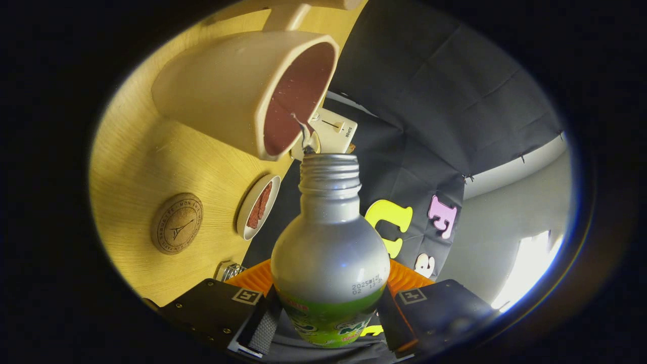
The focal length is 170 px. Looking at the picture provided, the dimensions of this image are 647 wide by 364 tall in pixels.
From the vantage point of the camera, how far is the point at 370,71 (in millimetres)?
581

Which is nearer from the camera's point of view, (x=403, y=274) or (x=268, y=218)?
(x=403, y=274)

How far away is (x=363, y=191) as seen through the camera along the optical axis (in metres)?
0.751

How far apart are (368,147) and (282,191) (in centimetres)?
50.0

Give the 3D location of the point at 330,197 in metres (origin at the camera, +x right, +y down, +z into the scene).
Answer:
(0.001, 0.004, 0.075)

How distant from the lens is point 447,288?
56mm

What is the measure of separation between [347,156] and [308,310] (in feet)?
0.308

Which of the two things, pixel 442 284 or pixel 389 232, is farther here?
pixel 389 232

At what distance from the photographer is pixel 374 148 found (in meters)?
0.825

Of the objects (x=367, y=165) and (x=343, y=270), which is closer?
(x=343, y=270)

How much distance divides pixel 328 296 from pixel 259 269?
0.060m

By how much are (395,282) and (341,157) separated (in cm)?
9.0

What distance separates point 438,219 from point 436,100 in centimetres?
81.8

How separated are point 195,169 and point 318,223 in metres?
0.138

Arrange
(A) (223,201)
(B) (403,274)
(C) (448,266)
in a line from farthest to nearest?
(C) (448,266), (A) (223,201), (B) (403,274)

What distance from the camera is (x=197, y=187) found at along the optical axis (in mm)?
134

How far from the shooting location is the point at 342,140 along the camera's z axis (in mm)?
397

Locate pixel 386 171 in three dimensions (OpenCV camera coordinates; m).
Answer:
(0.301, -0.104, 0.813)

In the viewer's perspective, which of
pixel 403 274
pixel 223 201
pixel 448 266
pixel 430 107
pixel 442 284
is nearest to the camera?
pixel 442 284

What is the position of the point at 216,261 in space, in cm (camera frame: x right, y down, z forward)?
(-21.1, 15.8, 23.1)

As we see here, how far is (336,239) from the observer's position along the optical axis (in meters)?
0.072

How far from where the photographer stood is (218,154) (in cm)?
15.3

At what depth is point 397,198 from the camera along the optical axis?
798mm
